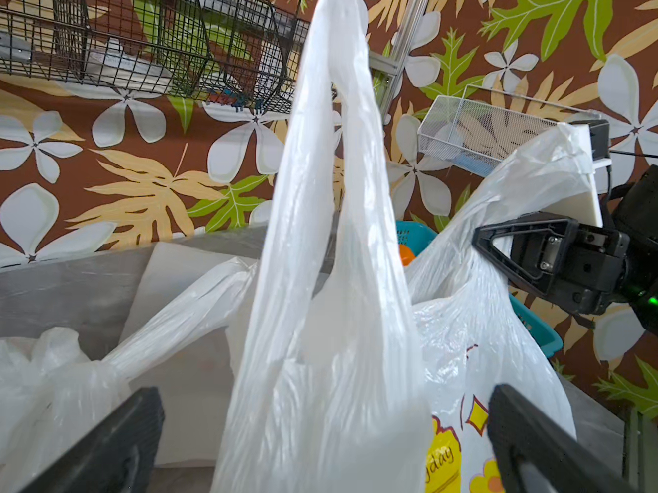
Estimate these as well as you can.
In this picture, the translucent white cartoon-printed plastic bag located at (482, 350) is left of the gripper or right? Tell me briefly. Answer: My answer: right.
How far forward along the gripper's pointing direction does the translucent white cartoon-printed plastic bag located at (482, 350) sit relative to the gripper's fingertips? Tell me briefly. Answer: Approximately 11.6 cm.
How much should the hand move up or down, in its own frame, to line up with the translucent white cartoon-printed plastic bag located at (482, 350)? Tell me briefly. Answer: Move 10.5 cm down.
